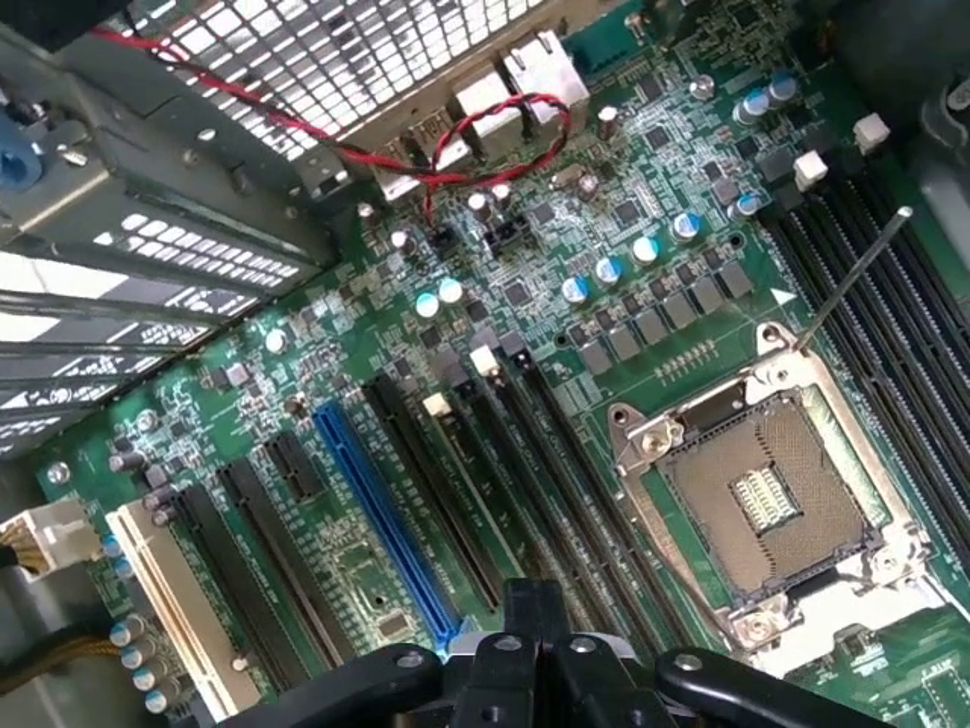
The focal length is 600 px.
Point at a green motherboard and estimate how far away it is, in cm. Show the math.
Location: (352, 355)
Edges: (385, 208), (727, 648)
Size in pixels = √((727 - 385)² + (648 - 208)²) = 557 px
Physical size ≈ 19.2 cm
Distance from the camera = focal length · physical size / size in pixels = 600 · 19.2 / 557 = 20.7 cm
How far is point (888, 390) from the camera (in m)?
0.192
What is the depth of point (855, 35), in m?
0.182
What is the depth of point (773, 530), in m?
0.199
